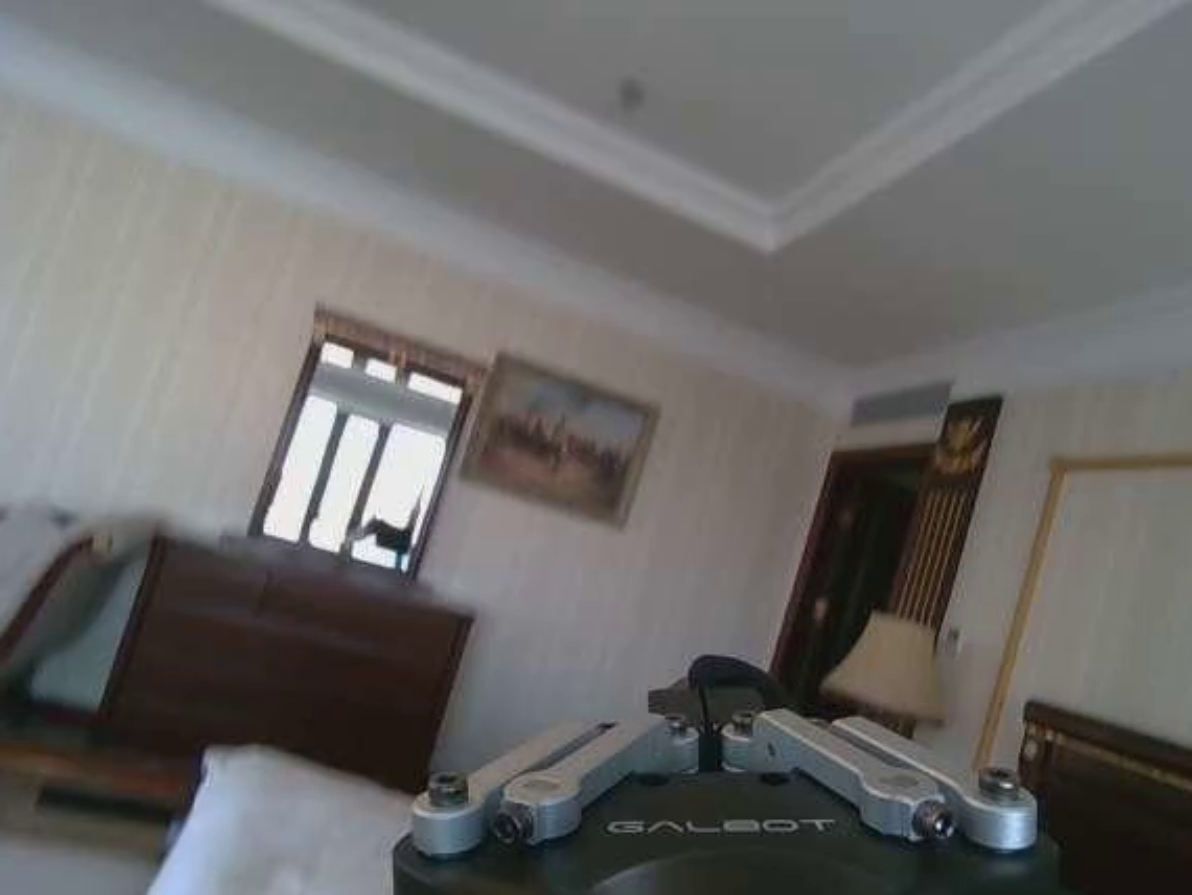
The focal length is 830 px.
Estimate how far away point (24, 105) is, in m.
3.071
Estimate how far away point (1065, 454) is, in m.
2.716
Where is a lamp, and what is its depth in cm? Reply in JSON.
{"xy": [885, 663], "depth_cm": 275.5}
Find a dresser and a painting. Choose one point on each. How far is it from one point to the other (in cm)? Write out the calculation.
Dresser: pixel (272, 647), depth ≈ 295.2 cm
Painting: pixel (559, 435), depth ≈ 373.6 cm
Gap across the image ≈ 125.7 cm
Depth gap = 373.6 - 295.2 = 78.4 cm
Straight-line distance = √(gap across the image² + depth gap²) = √(125.7² + 78.4²) = 148.1 cm
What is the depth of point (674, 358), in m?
3.914
